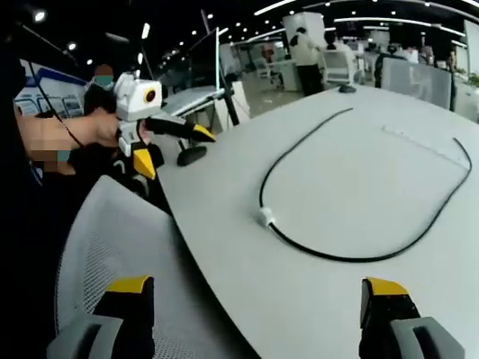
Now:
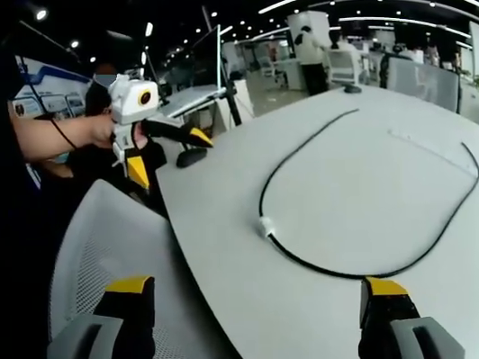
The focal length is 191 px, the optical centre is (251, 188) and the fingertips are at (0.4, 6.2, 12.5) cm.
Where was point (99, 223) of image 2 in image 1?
[104, 220]
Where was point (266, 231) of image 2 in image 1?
[266, 220]
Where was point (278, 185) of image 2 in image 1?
[277, 180]
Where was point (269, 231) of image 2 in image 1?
[270, 220]
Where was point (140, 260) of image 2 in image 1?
[144, 256]
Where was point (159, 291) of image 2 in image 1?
[161, 288]
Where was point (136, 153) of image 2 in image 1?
[142, 146]
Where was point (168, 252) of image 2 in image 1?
[173, 247]
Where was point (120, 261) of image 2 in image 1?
[125, 258]
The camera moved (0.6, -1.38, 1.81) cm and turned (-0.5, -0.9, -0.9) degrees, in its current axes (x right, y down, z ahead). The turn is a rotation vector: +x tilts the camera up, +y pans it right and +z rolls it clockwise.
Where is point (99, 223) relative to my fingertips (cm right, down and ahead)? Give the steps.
Same point in image 1: (104, 220)
Lens distortion: too large to triangulate
Depth ≈ 22.4 cm
Right of the camera ≈ -23.7 cm
Down from the camera ≈ 5.5 cm
From the fingertips = (right, down, depth) - fingertips = (-23.7, 5.5, 22.4) - (0.4, 6.2, 12.5) = (-24.1, -0.7, 9.9) cm
If I closed now, would that point be between the fingertips? no
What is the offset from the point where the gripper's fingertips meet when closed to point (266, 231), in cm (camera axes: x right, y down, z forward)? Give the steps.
Same point in image 1: (266, 220)
Lens distortion: small
With the camera's turn undone = (266, 220) rotated by (0.5, 0.9, 0.9) degrees = (269, 219)
Shift in y = 219 - 231 = -12 px
Pixels from centre = 219 - 188 = 31 px
Depth = (focal length × move down - pixels from centre × move ahead) / shift = (191 × (-1.38) - 31 × 1.81) / (-12) = (-263.58 - 56.11) / (-12) = -319.69 / (-12) = 26.6 cm
Right of the camera = (x - centre x) × depth / focal length = (266 - 251) × 26.6 / 191 = 2.1 cm
Down from the camera = (y - centre y) × depth / focal length = (231 - 188) × 26.6 / 191 = 6.0 cm
From the fingertips = (right, down, depth) - fingertips = (2.1, 6.0, 26.6) - (0.4, 6.2, 12.5) = (1.7, -0.2, 14.1) cm
If I closed now, would that point be between the fingertips? no
